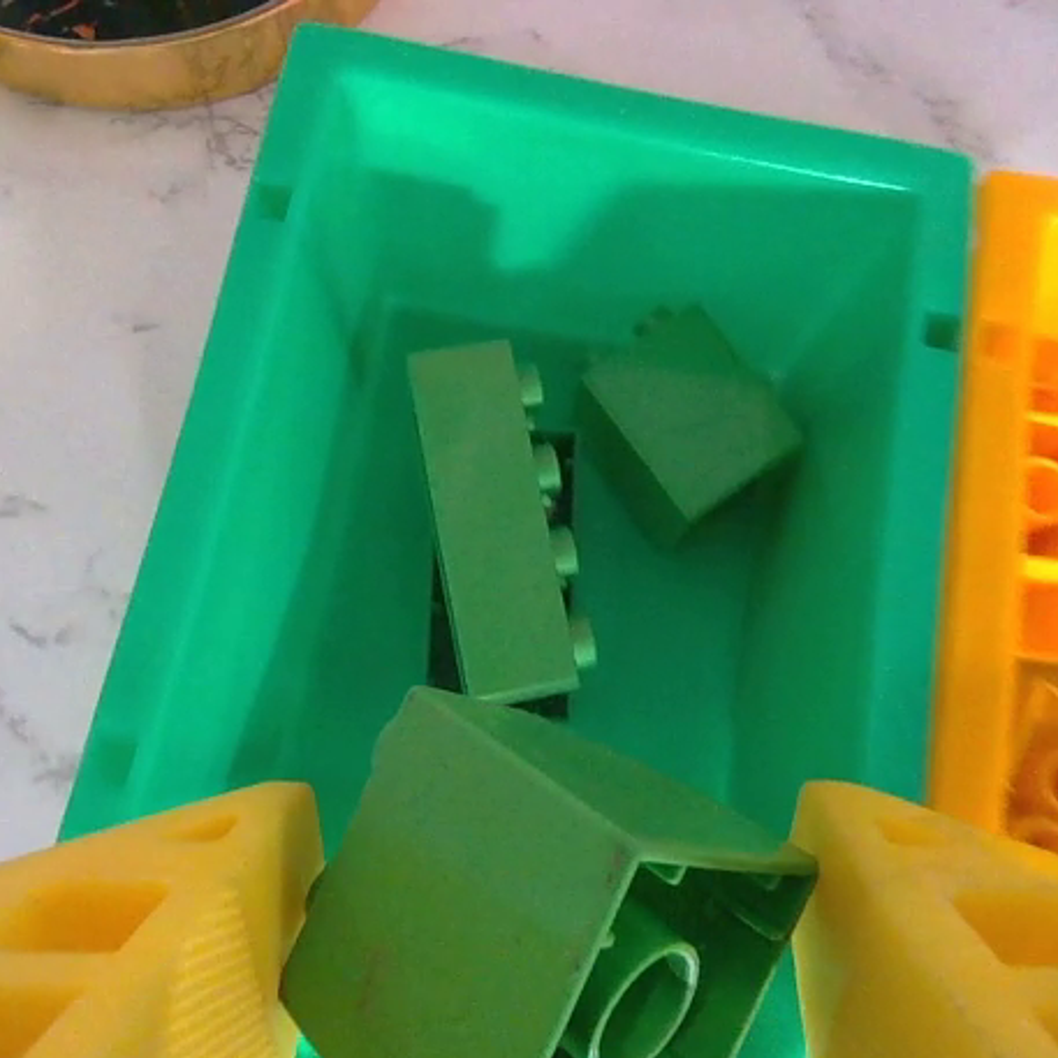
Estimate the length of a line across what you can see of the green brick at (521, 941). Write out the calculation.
Real size ≈ 4.2 cm
Endpoints: (332, 862), (742, 1035)
Size in the image = √((742 - 332)² + (1035 - 862)²) = 445 px
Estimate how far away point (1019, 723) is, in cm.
18.5
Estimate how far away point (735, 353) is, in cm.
19.6
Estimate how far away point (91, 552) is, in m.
0.210
